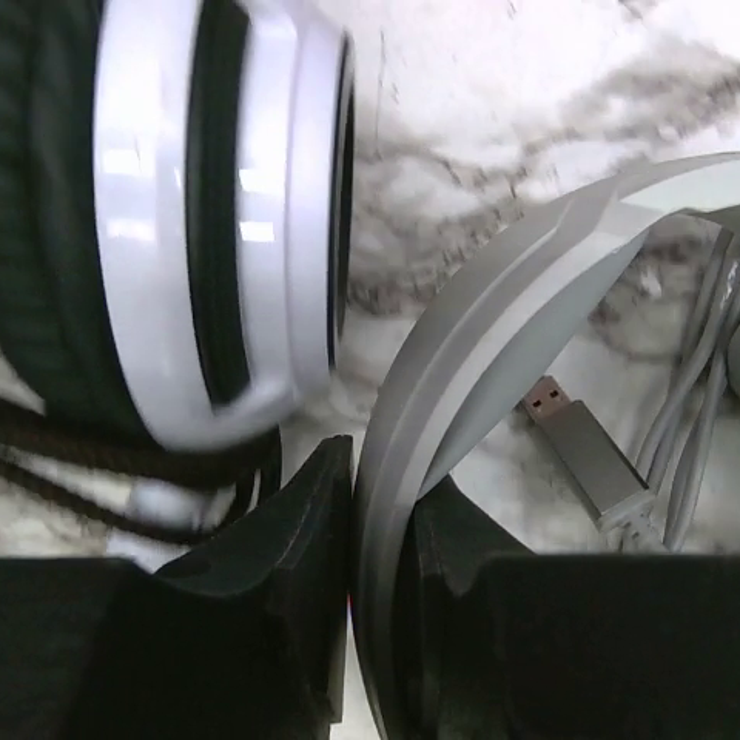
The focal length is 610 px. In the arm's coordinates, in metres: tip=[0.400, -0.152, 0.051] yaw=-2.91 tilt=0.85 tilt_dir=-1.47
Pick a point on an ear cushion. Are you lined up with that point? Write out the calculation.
Ear cushion: pixel (13, 60)
Where the gripper would land, going straight down: (380, 453)
Gap right in the image ≈ -0.051 m
Gap up in the image ≈ 0.060 m
Image right, in the arm's axes = (cos(yaw), sin(yaw)) = (cos(-2.91), sin(-2.91)) = (-0.973, -0.230)
Image up, in the arm's axes = (-sin(yaw), cos(yaw)) = (0.230, -0.973)
Move = gap right * image right + gap up * image up = -0.051 * (-0.973, -0.230) + 0.060 * (0.230, -0.973) = (0.063, -0.047) m
Target = tip + move = (0.400, -0.152) + (0.063, -0.047) = (0.463, -0.199) m
Distance to move = sqrt(0.063^2 + (-0.047)^2) = 0.079 m
Lined up (within 0.02 m)? 0.079 >= 0.02, so no
